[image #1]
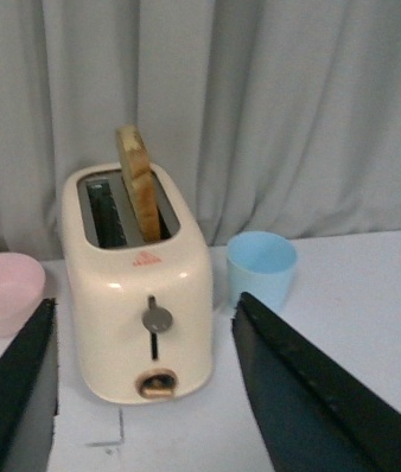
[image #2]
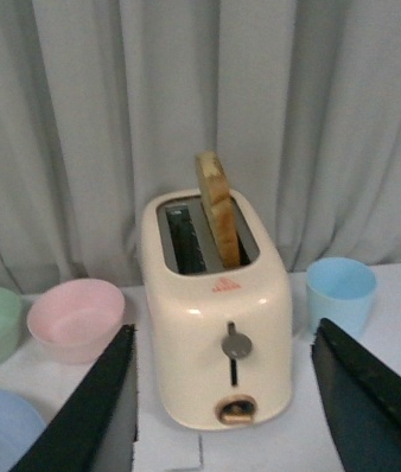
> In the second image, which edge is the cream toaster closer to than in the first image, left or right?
Right.
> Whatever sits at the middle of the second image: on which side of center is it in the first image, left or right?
Left.
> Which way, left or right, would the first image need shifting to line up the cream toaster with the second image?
Right.
